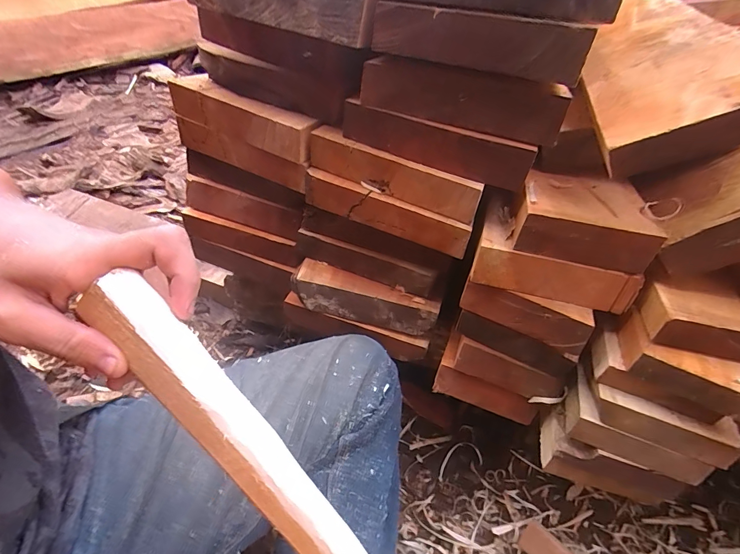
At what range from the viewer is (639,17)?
0.535 metres

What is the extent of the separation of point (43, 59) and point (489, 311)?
1.904 metres

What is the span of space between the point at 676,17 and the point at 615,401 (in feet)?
1.451

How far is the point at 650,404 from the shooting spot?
14.20 inches

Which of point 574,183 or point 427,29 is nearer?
point 427,29

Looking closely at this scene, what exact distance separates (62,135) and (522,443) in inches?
62.47

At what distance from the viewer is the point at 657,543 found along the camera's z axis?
1.916 feet

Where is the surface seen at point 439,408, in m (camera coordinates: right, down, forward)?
(0.126, 0.239, 0.689)

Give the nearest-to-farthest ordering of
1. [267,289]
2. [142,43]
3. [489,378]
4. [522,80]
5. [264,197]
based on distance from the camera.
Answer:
1. [522,80]
2. [489,378]
3. [264,197]
4. [267,289]
5. [142,43]

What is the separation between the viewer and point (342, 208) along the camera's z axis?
0.449 meters

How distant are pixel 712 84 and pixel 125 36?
81.50 inches

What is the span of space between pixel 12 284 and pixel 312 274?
333 mm

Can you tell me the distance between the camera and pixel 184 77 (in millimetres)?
1722

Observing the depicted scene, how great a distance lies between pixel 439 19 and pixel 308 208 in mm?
252

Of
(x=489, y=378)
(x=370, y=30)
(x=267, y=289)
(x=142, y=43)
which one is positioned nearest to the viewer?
(x=370, y=30)

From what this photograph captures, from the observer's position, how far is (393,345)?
0.501 metres

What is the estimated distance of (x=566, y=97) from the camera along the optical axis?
0.327 m

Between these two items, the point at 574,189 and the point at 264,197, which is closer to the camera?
the point at 574,189

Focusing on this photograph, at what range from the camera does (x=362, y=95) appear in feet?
1.307

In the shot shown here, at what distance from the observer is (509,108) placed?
0.343 meters

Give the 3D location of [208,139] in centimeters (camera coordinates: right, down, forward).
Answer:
(-21.2, -18.1, 49.9)

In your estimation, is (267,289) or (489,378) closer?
(489,378)

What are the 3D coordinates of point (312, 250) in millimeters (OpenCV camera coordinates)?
(-79, -37, 516)
